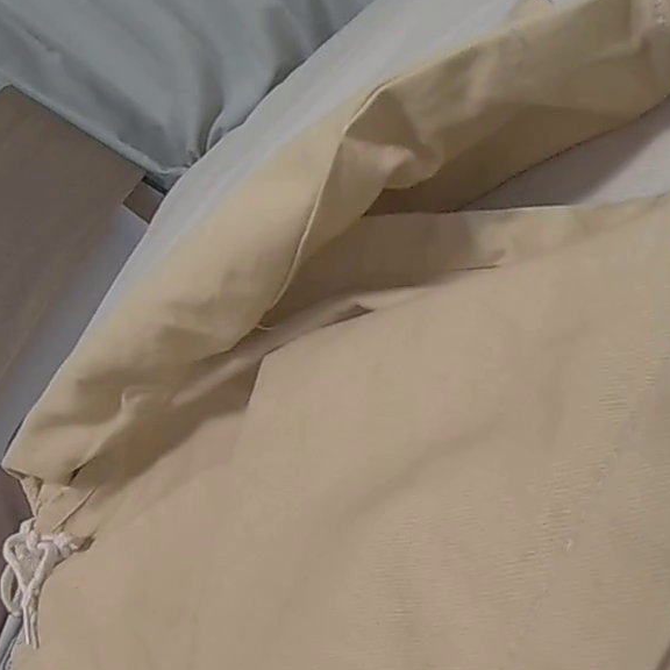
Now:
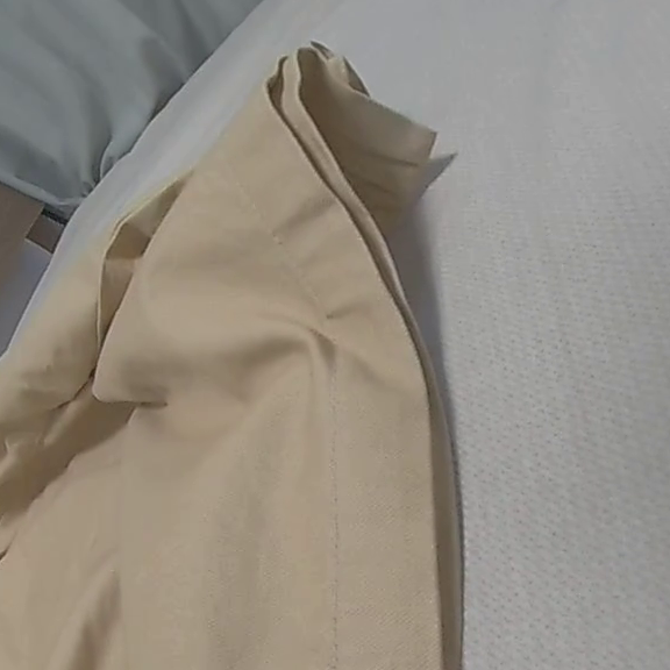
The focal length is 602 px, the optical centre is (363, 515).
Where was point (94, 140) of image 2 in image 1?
[205, 109]
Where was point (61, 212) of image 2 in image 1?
[163, 179]
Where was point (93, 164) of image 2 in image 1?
[201, 135]
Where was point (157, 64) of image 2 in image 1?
[280, 35]
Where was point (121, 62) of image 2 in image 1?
[243, 29]
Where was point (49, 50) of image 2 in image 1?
[168, 10]
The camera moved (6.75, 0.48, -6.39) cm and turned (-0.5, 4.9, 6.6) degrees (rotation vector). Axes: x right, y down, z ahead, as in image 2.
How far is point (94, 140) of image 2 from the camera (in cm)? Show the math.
In image 1: (205, 109)
Lens distortion: too large to triangulate
Estimated depth ≈ 113.0 cm
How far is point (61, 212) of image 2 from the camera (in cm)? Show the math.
In image 1: (163, 179)
Lens distortion: too large to triangulate
Estimated depth ≈ 127.3 cm
